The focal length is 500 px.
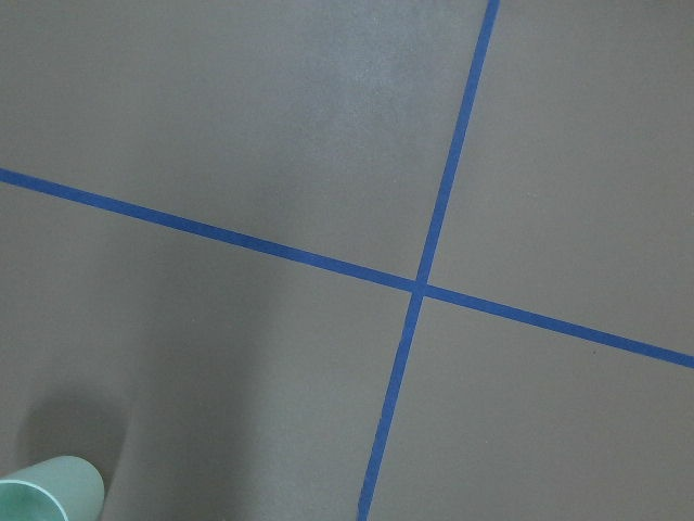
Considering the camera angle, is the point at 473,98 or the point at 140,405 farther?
the point at 473,98

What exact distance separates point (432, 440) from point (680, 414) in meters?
0.218

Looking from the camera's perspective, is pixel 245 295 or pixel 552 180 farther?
pixel 552 180

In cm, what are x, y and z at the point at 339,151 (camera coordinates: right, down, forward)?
(-0.6, -8.9, 41.4)

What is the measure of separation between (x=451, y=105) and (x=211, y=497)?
37.1 centimetres

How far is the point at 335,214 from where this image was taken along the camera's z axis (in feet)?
1.345

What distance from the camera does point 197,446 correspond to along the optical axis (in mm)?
386

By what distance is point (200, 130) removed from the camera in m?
0.405

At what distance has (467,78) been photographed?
430 mm

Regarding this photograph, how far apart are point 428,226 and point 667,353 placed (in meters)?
0.234

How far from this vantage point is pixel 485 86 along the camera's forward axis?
43.1 centimetres

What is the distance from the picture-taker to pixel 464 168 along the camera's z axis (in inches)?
16.67

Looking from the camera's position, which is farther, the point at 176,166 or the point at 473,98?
the point at 473,98

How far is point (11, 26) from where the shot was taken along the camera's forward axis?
0.397 meters

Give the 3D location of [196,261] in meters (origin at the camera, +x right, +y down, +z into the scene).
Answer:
(-0.119, 0.002, 0.397)

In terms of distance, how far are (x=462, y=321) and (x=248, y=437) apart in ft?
0.638

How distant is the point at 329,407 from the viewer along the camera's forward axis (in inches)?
15.66

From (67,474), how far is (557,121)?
1.532 ft

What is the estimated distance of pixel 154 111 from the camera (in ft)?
1.320

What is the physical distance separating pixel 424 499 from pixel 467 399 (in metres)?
0.086

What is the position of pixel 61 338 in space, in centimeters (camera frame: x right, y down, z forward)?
(-21.9, 6.1, 38.2)
